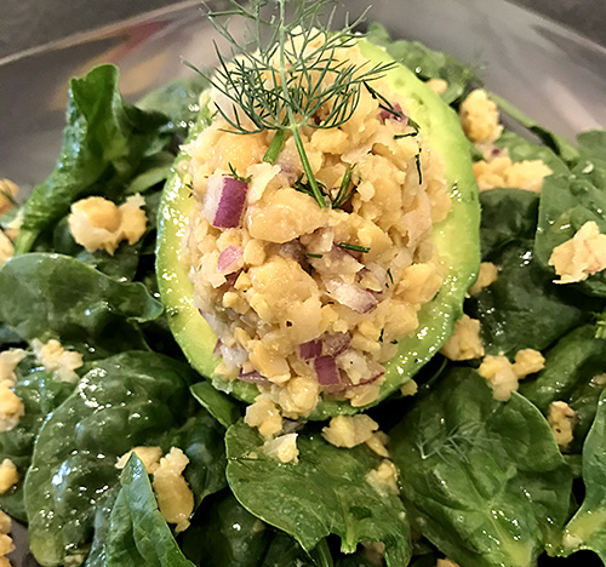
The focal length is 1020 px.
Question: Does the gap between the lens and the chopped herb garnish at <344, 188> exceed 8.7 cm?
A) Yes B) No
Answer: A) Yes

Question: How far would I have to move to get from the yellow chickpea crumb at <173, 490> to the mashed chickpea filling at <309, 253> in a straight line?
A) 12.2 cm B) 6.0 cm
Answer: B) 6.0 cm

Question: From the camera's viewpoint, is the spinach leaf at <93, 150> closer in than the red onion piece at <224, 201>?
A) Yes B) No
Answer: B) No

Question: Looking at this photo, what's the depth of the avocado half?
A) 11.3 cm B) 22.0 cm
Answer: B) 22.0 cm

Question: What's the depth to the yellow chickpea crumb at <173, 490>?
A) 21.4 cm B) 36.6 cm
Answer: A) 21.4 cm

